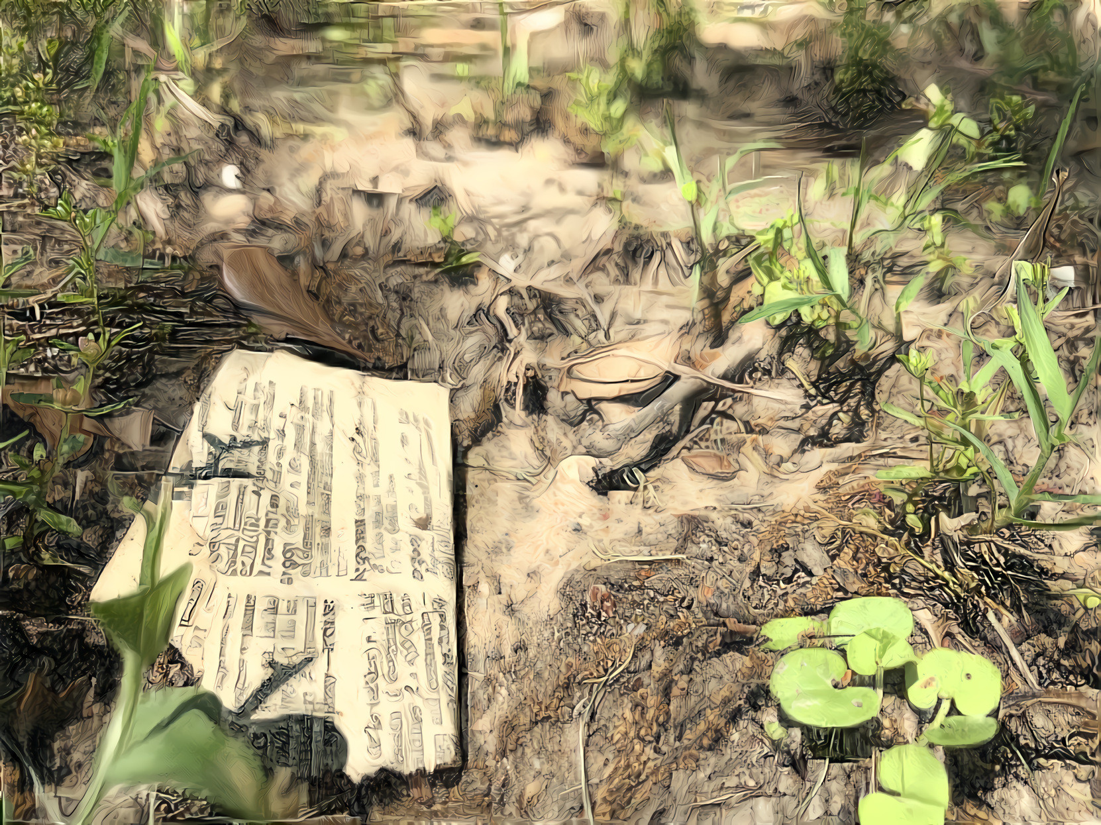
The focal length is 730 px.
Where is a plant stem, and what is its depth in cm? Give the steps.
Position in the image: (926, 422)
Edges: (919, 379), (933, 472)
Size in the image = √((933 − 919)² + (472 − 379)²) = 94 px
Physical size ≈ 2.7 cm
Depth = focal length × physical size ÷ size in the image = 730 × 2.7 ÷ 94 = 21.0 cm
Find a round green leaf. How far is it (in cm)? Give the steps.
Position in the image: (819, 690)
Edges: (774, 668), (873, 716)
Size in the image = √((873 − 774)² + (716 − 668)²) = 110 px
Physical size ≈ 3.0 cm
Depth = focal length × physical size ÷ size in the image = 730 × 3.0 ÷ 110 = 19.9 cm
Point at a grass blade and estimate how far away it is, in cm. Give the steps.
Position in the image: (1043, 353)
Edges: (1015, 276), (1066, 425)
Size in the image = √((1066 − 1015)² + (425 − 276)²) = 157 px
Physical size ≈ 4.4 cm
Depth = focal length × physical size ÷ size in the image = 730 × 4.4 ÷ 157 = 20.5 cm
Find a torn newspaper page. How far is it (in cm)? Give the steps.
Position in the image: (317, 552)
Edges: (254, 354), (387, 767)
Size in the image = √((387 − 254)² + (767 − 354)²) = 434 px
Physical size ≈ 12.2 cm
Depth = focal length × physical size ÷ size in the image = 730 × 12.2 ÷ 434 = 20.5 cm
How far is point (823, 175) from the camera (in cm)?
22.7
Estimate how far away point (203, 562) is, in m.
0.20
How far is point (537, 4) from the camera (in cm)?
22.8
